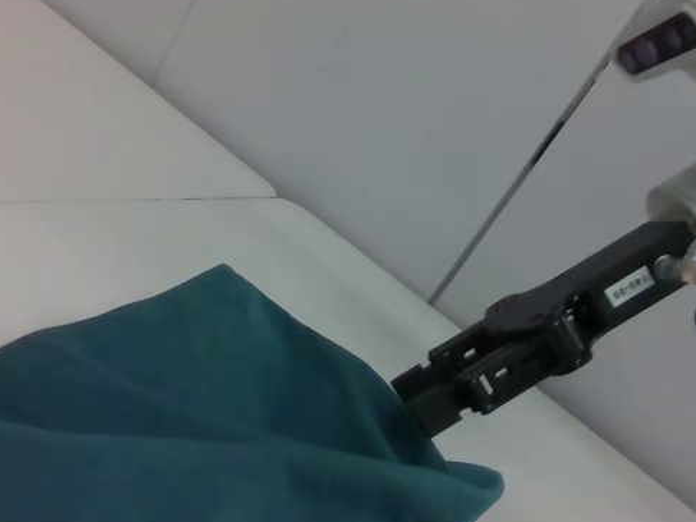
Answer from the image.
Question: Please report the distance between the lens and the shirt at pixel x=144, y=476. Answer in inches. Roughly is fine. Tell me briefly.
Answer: Roughly 14 inches from the viewpoint.

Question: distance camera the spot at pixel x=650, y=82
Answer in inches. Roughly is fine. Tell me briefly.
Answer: The camera is 29 inches from the spot at pixel x=650, y=82.

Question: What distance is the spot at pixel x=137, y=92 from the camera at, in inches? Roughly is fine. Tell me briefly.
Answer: Roughly 35 inches.

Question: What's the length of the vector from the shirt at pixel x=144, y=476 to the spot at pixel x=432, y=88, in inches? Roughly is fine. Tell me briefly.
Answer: Around 21 inches, point to point.

